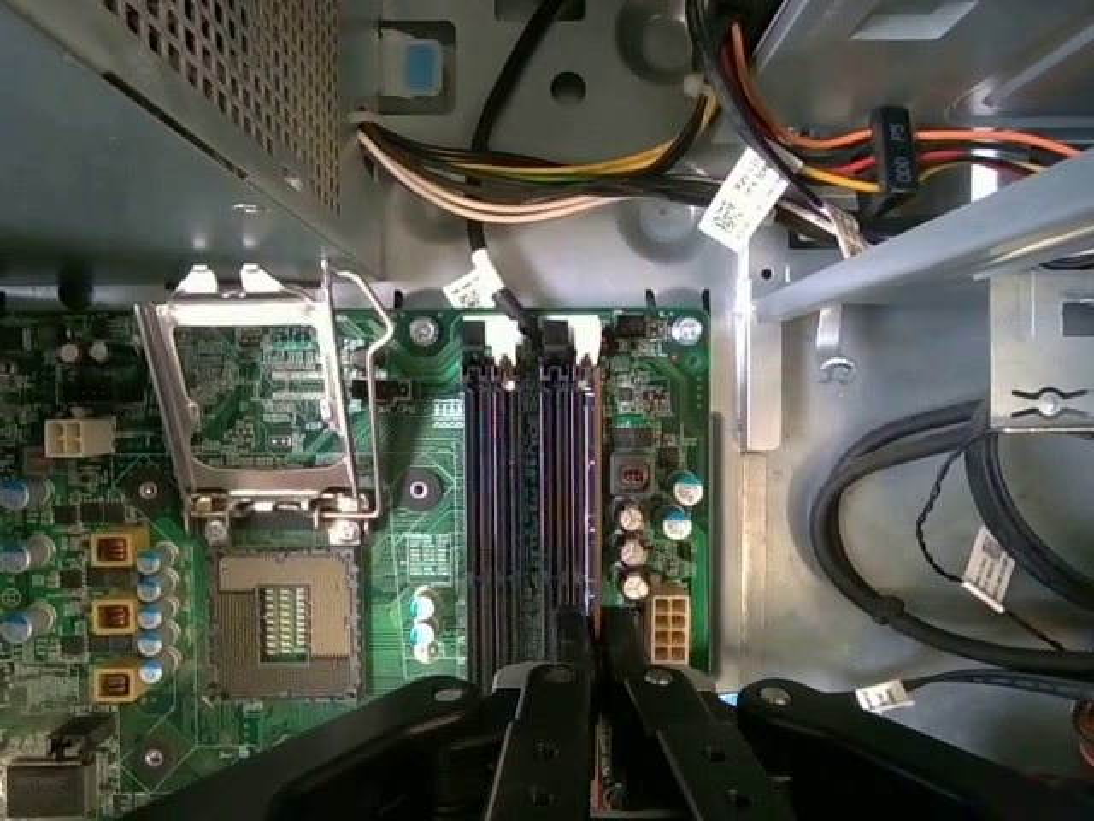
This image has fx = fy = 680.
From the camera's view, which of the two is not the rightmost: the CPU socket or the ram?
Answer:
the CPU socket
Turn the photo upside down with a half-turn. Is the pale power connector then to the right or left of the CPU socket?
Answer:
left
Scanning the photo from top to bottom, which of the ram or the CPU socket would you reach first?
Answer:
the ram
